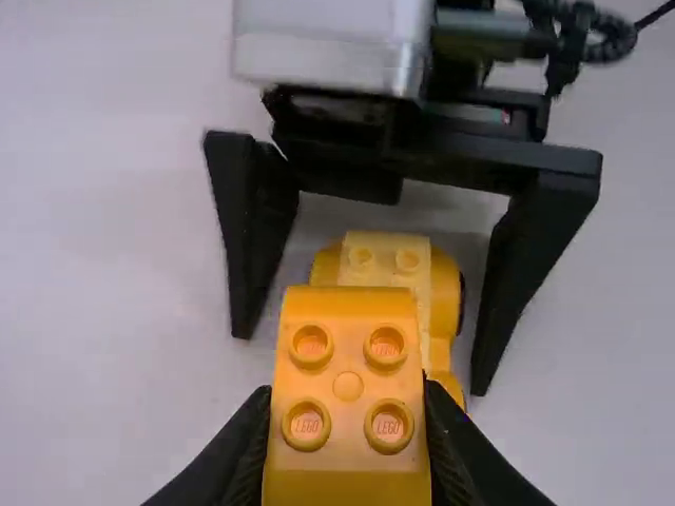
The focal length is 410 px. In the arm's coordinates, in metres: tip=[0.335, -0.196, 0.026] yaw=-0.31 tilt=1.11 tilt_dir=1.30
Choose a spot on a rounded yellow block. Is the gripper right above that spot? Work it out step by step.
Rounded yellow block: pixel (348, 364)
Where the gripper would land: (348, 406)
Error right in the picture: about 0.002 m
Error up in the picture: about 0.005 m
Picture right, in the arm's axes = (cos(yaw), sin(yaw)) = (cos(-0.31), sin(-0.31)) = (0.952, -0.305)
Picture up, in the arm's axes = (-sin(yaw), cos(yaw)) = (0.305, 0.952)
Move = error right * picture right + error up * picture up = 0.002 * (0.952, -0.305) + 0.005 * (0.305, 0.952) = (0.003, 0.004) m
New position = tip + move = (0.335, -0.196) + (0.003, 0.004) = (0.338, -0.192) m
Length of the move = sqrt(0.003^2 + 0.004^2) = 0.005 m
Lined up (within 0.02 m)? 0.005 < 0.02, so yes
